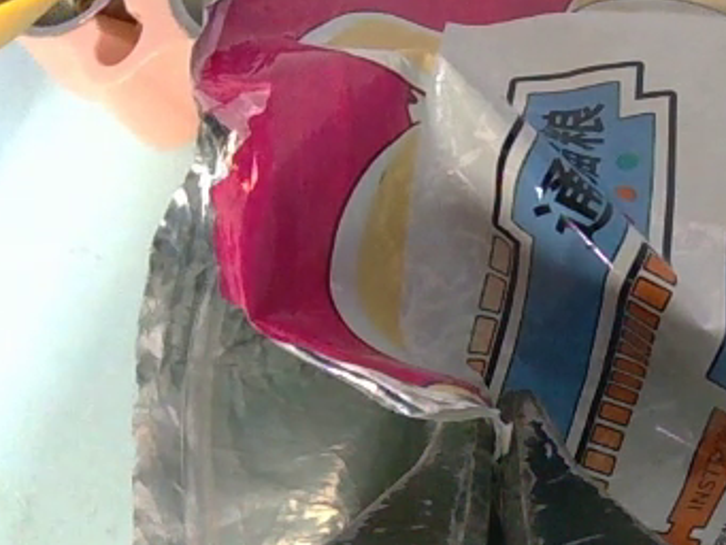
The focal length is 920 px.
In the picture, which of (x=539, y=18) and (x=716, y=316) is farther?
(x=539, y=18)

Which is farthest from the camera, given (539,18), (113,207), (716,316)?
(113,207)

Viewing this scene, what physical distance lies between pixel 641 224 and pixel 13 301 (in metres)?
0.521

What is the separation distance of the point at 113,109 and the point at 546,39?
0.428 meters

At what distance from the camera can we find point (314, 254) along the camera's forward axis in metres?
0.141

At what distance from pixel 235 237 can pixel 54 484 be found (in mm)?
432

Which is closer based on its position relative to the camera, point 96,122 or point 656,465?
point 656,465

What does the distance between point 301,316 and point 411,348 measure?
0.018 meters

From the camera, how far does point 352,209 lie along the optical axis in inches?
5.62

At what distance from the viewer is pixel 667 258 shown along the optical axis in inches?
5.31

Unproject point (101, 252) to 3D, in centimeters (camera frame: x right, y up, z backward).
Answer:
(-14.9, 1.1, -56.3)

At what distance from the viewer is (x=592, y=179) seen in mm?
139

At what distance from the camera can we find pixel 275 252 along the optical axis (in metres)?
0.139

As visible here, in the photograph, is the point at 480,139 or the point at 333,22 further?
the point at 333,22

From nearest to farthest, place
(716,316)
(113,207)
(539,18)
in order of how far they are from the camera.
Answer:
1. (716,316)
2. (539,18)
3. (113,207)

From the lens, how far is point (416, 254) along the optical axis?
14.3cm

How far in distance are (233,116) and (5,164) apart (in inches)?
21.29

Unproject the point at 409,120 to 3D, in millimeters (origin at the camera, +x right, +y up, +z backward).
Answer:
(8, 24, -144)

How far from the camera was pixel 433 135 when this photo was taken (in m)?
0.142

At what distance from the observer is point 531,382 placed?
141 millimetres

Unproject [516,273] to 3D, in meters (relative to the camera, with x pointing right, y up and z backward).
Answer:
(0.024, 0.000, -0.138)

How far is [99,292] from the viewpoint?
55.4 cm

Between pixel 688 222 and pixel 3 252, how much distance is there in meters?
0.547
